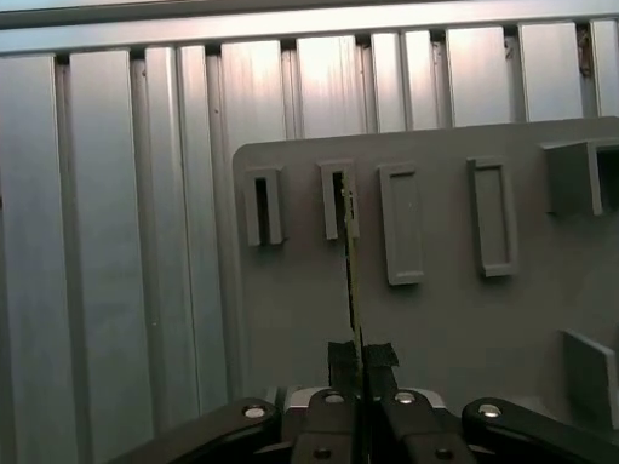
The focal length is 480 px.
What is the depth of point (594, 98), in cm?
25.9
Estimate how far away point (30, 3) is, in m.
0.25
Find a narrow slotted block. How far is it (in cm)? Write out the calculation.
Position in the image: (399, 185)
Endpoints: (397, 164), (407, 283)
Size in the image = sqrt((407 - 397)^2 + (283 - 164)^2) = 119 px
Actual size ≈ 5.8 cm
Depth = focal length * actual size / size in the image = 480 * 5.8 / 119 = 23.4 cm
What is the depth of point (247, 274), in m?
0.24
